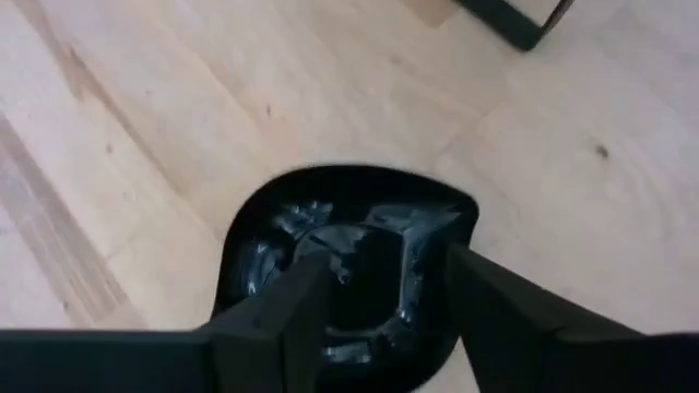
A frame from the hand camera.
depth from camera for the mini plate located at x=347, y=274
It's about 143 millimetres away.
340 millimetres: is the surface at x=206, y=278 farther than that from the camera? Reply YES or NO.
NO
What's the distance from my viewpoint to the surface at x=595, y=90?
Around 166 millimetres.
